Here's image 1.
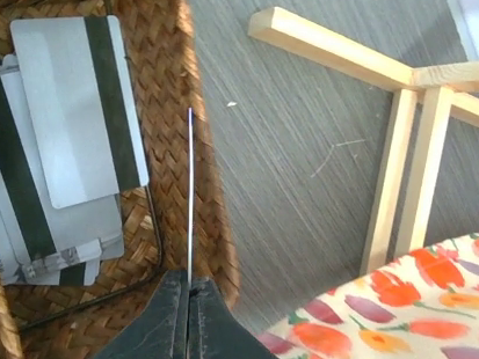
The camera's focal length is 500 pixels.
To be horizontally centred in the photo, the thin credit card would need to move right.
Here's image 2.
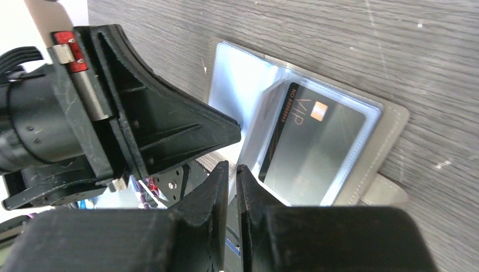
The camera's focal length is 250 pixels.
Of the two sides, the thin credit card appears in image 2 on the right.
